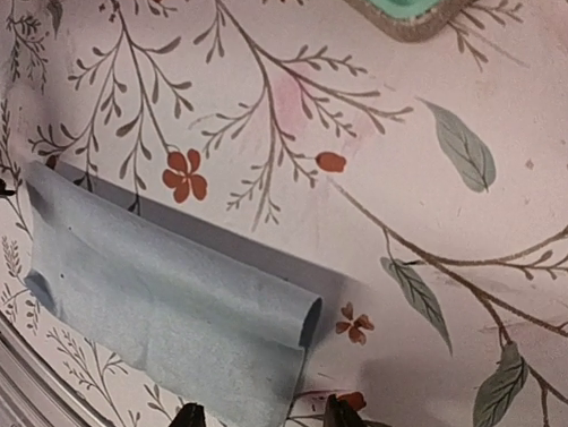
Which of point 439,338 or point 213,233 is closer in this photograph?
point 439,338

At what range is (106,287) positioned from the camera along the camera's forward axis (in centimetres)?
13.6

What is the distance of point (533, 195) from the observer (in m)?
0.083

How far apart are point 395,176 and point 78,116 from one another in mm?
125

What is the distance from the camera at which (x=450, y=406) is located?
0.304ft

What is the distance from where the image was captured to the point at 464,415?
91 mm

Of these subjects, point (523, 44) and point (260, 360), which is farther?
point (260, 360)

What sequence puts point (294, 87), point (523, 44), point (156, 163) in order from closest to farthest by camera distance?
point (523, 44)
point (294, 87)
point (156, 163)

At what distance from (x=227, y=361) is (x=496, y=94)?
11.0cm

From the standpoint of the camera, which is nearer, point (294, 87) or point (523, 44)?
point (523, 44)

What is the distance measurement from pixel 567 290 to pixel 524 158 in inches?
1.41

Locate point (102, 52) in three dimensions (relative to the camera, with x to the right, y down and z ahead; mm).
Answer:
(-72, -65, 134)

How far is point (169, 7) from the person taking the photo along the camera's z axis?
0.120m

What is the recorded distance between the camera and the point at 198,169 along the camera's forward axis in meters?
0.119

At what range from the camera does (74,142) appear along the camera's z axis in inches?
5.60

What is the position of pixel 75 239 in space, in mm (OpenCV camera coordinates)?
(-82, 10, 137)

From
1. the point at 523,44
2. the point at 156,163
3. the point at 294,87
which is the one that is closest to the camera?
the point at 523,44

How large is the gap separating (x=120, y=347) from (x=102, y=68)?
4.37 inches

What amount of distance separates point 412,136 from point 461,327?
51 mm

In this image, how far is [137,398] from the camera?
0.138m

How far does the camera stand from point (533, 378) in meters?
0.083

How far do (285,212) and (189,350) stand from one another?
0.190 feet

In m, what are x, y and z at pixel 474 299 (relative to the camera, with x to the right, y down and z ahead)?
(0.049, 0.022, 0.090)
